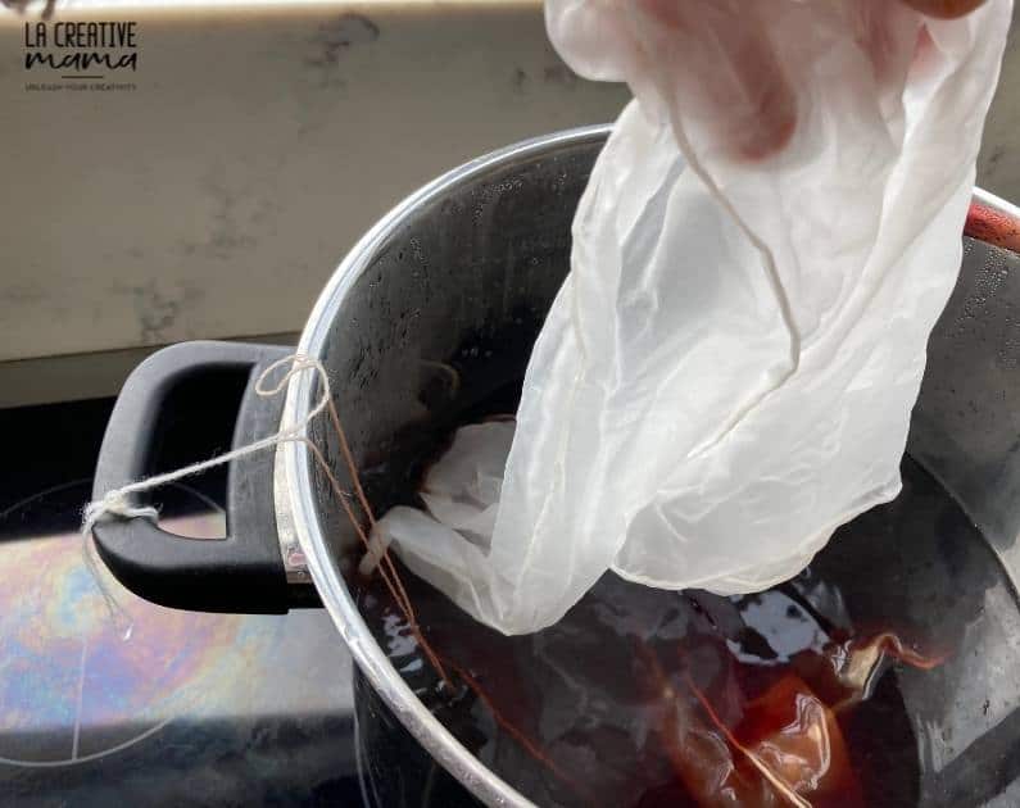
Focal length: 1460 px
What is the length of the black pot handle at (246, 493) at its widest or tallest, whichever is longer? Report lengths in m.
close to 0.088 metres
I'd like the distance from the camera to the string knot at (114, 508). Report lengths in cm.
Maybe 47.9 centimetres.
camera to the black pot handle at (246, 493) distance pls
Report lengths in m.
Roughly 0.494 metres.
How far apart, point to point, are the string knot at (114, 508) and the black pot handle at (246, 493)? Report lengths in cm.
I get 4.3 centimetres.
